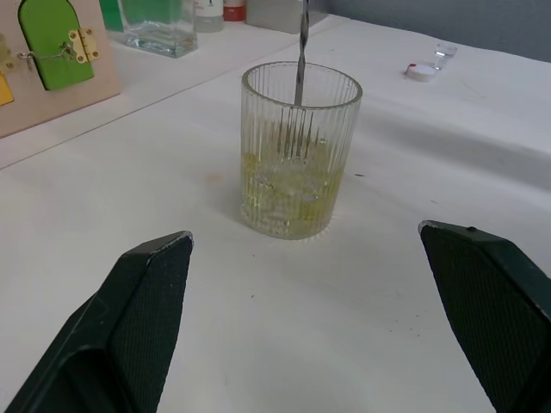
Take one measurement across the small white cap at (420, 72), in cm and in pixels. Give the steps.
Actual size ~ 3.7 cm
Edges: (407, 68), (434, 77)
Size in pixels = sqrt((434 - 407)**2 + (77 - 68)**2) = 28 px
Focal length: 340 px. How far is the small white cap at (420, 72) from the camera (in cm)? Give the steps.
Distance from the camera = focal length * actual size / size in pixels = 340 * 3.7 / 28 = 44.9 cm
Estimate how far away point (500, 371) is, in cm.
6.7
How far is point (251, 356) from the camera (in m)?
0.168
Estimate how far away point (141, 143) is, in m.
0.306
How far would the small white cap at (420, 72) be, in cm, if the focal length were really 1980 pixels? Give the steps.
Distance from the camera = focal length * actual size / size in pixels = 1980 * 3.7 / 28 = 261.6 cm
